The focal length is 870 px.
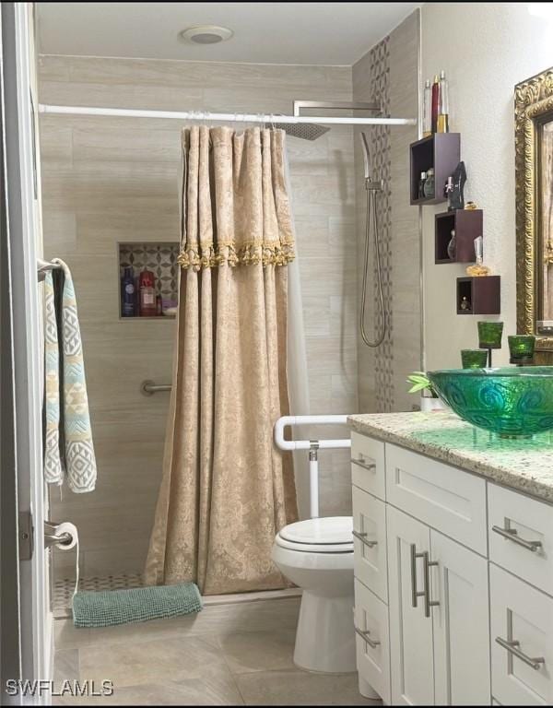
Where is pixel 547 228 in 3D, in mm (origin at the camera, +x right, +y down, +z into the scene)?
(764, -355, 2443)

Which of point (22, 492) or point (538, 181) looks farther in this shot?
point (538, 181)

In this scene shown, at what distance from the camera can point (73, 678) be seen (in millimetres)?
2656

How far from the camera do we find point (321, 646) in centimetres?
269

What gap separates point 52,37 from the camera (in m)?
3.42

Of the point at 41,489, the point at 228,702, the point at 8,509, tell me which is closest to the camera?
the point at 8,509

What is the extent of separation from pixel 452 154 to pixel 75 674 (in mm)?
2093

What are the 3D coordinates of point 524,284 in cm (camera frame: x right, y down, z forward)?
(73, -20, 254)

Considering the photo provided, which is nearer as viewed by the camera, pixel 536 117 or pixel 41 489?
pixel 41 489

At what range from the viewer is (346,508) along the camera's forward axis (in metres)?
3.96

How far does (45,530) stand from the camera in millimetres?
1562

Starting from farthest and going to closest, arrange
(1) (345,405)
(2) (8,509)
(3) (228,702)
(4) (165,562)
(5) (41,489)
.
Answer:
(1) (345,405) → (4) (165,562) → (3) (228,702) → (5) (41,489) → (2) (8,509)

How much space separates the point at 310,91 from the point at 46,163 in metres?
1.21

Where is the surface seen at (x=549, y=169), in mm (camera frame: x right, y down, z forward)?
(766, -518, 2426)

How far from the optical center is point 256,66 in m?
3.84

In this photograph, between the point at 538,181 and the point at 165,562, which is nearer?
the point at 538,181

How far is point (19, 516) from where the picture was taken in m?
1.24

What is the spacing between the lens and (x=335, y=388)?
397cm

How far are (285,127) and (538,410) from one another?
1.95 m

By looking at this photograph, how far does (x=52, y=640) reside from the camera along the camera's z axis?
9.56 ft

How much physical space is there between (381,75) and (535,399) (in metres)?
2.21

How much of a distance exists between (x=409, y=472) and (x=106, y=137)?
2.27m

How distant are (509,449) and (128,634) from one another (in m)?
1.73
